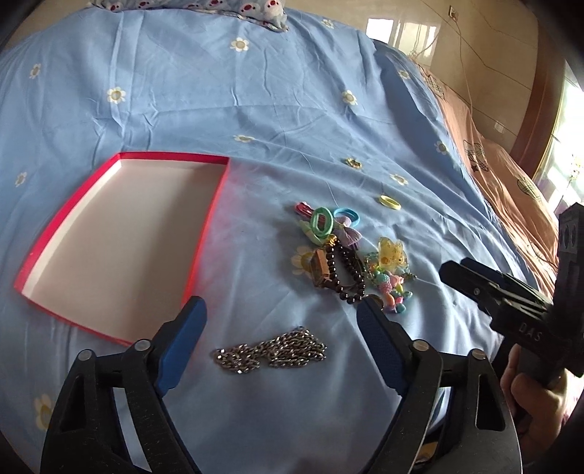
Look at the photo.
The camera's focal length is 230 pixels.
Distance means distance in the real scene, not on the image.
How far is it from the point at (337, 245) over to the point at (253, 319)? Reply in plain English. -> Straight-line distance, the point at (337, 245) to the point at (253, 319): 12.4 centimetres.
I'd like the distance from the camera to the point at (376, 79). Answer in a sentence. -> In camera coordinates, the point at (376, 79) has a depth of 53.5 centimetres.
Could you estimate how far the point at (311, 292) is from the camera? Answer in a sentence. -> The z-distance from the camera to the point at (311, 292) is 20.7 centimetres.
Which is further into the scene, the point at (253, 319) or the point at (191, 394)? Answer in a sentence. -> Comparing the point at (253, 319) with the point at (191, 394), the object at greater depth is the point at (253, 319).
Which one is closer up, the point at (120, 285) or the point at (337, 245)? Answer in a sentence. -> Looking at the point at (120, 285) and the point at (337, 245), what sits nearer the lens is the point at (120, 285).
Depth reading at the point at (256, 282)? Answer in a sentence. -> The point at (256, 282) lies at roughly 20.6 centimetres from the camera.
